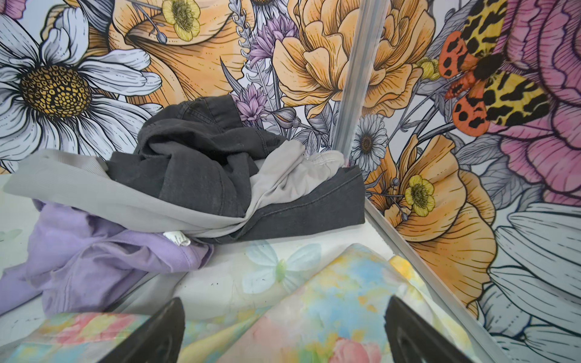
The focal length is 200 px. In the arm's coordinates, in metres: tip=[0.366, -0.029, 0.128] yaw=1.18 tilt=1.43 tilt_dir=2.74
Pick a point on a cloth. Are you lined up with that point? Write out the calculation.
Cloth: pixel (89, 259)
Where the gripper would land if lowered vertically: (277, 352)
Gap right in the image ≈ -0.163 m
Gap up in the image ≈ 0.067 m
Image right, in the arm's axes = (cos(yaw), sin(yaw)) = (cos(1.18), sin(1.18)) = (0.381, 0.925)
Image up, in the arm's axes = (-sin(yaw), cos(yaw)) = (-0.925, 0.381)
Move = gap right × image right + gap up × image up = -0.163 × (0.381, 0.925) + 0.067 × (-0.925, 0.381) = (-0.124, -0.125) m
Target = tip + move = (0.366, -0.029) + (-0.124, -0.125) = (0.242, -0.154) m
Length of the move = √((-0.124)² + (-0.125)²) = 0.176 m
Lined up (within 0.02 m)? 0.176 ≥ 0.02, so no
